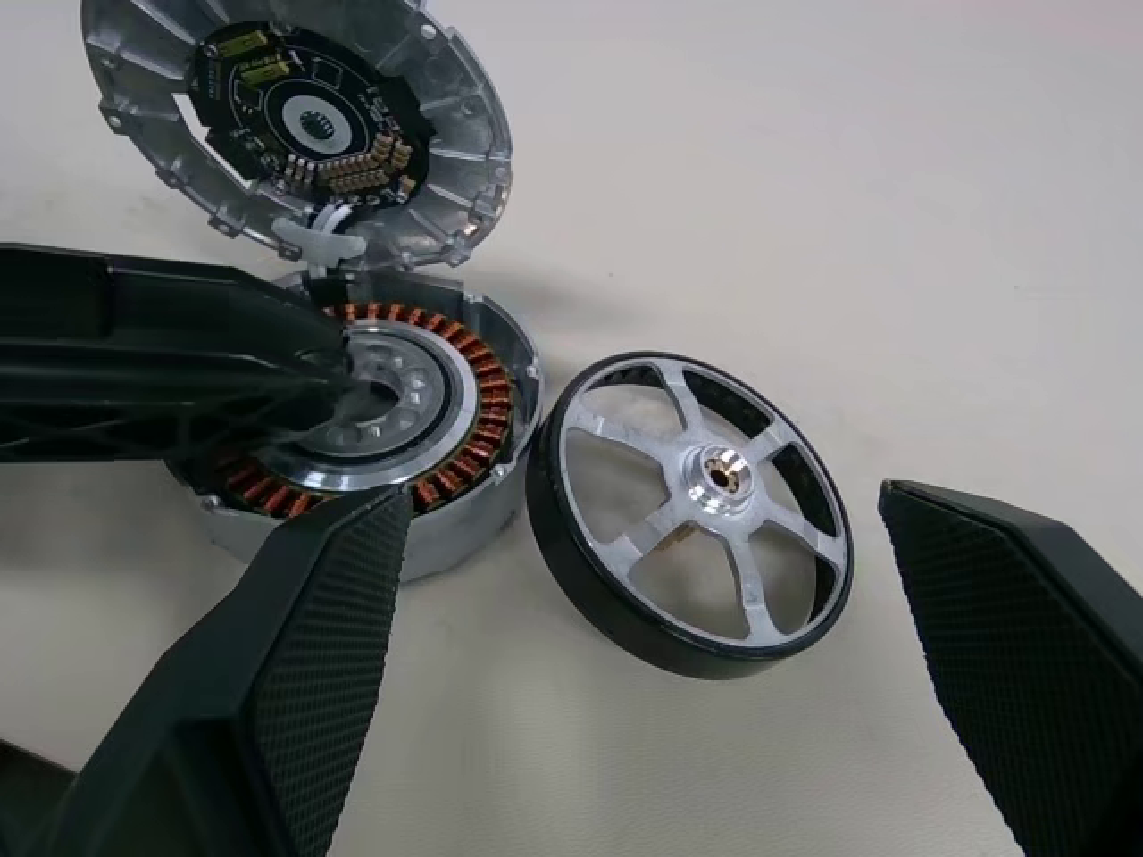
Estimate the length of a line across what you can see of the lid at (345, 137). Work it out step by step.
Real span ≈ 9.2 cm
Opposite edges: (127, 137), (509, 137)
Apparent span = 509 − 127 = 382 px
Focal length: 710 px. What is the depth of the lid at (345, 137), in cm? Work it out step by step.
Distance = focal length × real span / apparent span = 710 × 9.2 / 382 = 17.1 cm
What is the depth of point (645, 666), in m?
0.166
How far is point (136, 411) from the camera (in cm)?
13.1
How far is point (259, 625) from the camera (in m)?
0.063
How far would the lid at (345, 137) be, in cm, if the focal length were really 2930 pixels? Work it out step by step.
Distance = focal length × real span / apparent span = 2930 × 9.2 / 382 = 70.6 cm
